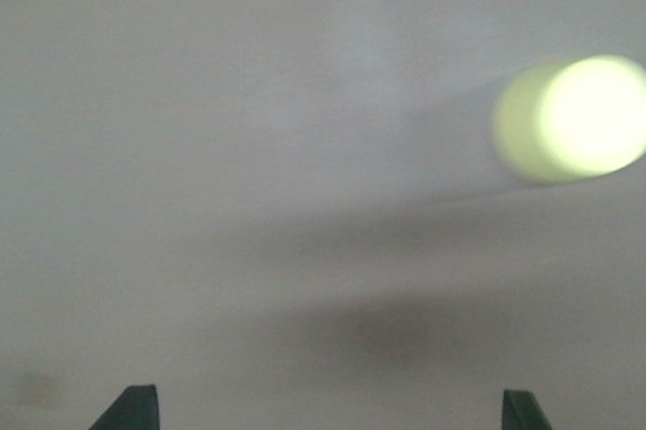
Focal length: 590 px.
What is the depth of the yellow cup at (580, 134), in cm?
29.3
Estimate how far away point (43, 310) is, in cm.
38.7
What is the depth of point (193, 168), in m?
0.375
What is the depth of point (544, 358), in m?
0.371
